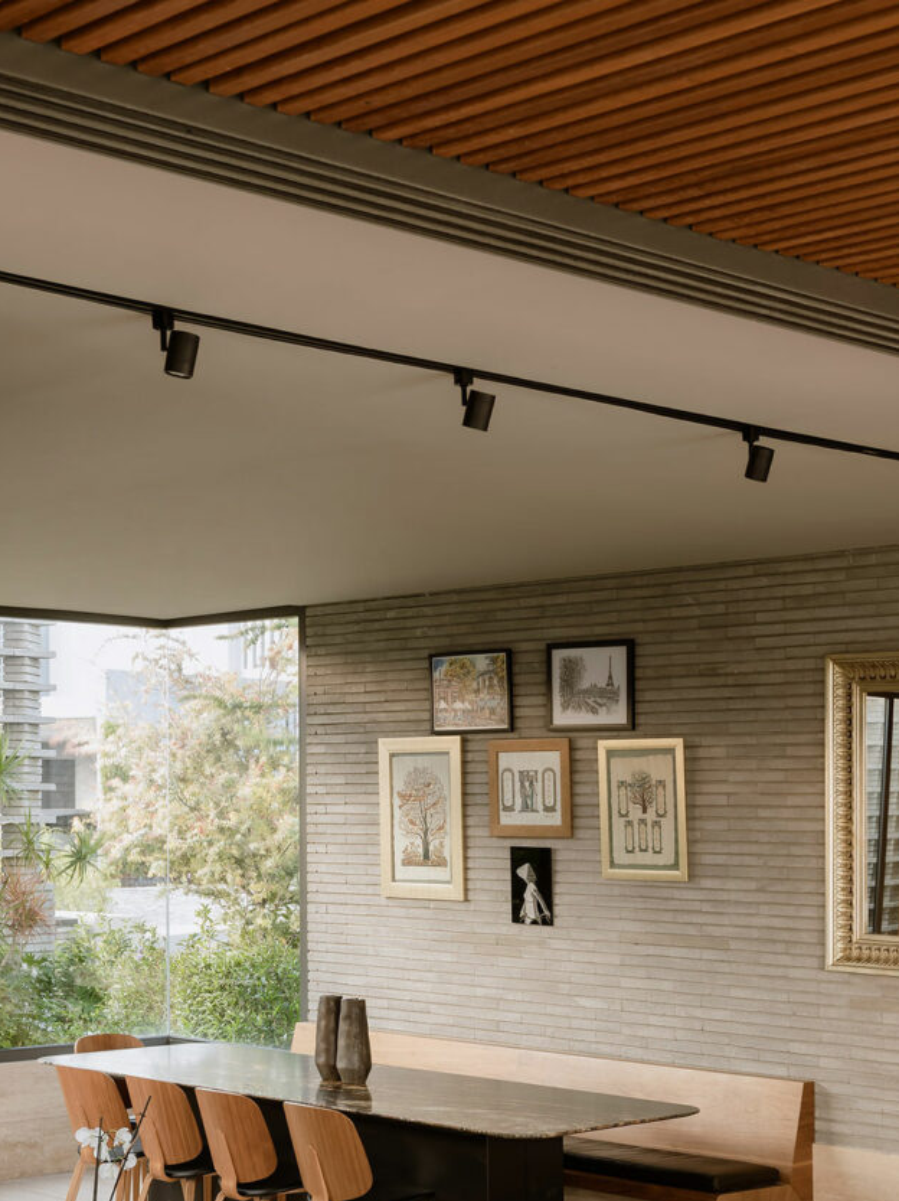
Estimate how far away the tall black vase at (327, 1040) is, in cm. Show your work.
Opposite edges: (329, 994), (327, 1086)
True size ≈ 39.4 cm
Size in the image = √((329 - 327)² + (1086 - 994)²) = 92 px
Focal length ≈ 1720 px
Depth = focal length × true size / size in the image = 1720 × 39.4 / 92 = 736.6 cm
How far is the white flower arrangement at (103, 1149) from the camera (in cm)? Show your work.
Opposite edges: (73, 1136), (133, 1139)
True size ≈ 20.6 cm
Size in the image = √((133 - 73)² + (1139 - 1136)²) = 60 px
Depth = focal length × true size / size in the image = 1720 × 20.6 / 60 = 590.5 cm
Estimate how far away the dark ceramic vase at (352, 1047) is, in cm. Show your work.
Opposite edges: (357, 996), (353, 1087)
True size ≈ 38.2 cm
Size in the image = √((357 - 353)² + (1087 - 996)²) = 91 px
Depth = focal length × true size / size in the image = 1720 × 38.2 / 91 = 722.0 cm
